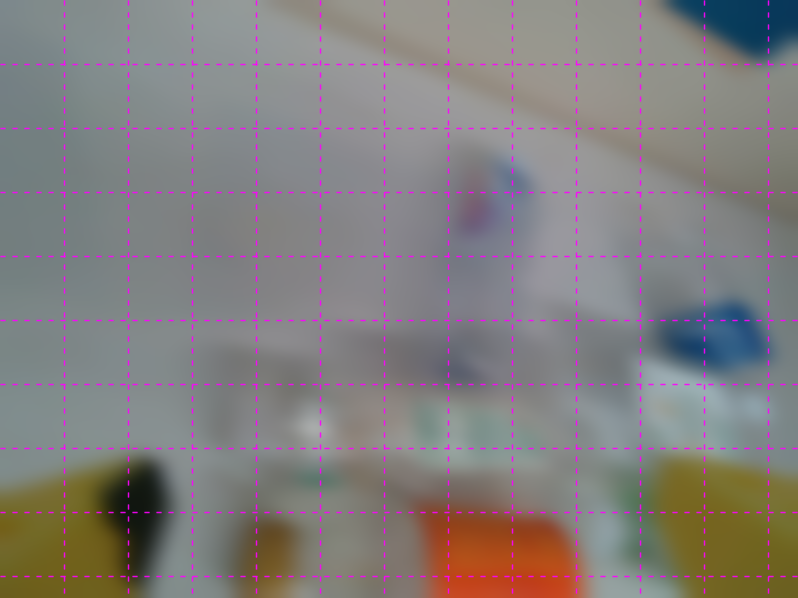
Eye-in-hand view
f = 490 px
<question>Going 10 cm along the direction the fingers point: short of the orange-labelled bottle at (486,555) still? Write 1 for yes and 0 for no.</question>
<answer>0</answer>
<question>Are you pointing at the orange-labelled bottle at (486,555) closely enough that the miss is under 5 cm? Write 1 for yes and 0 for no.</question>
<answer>0</answer>
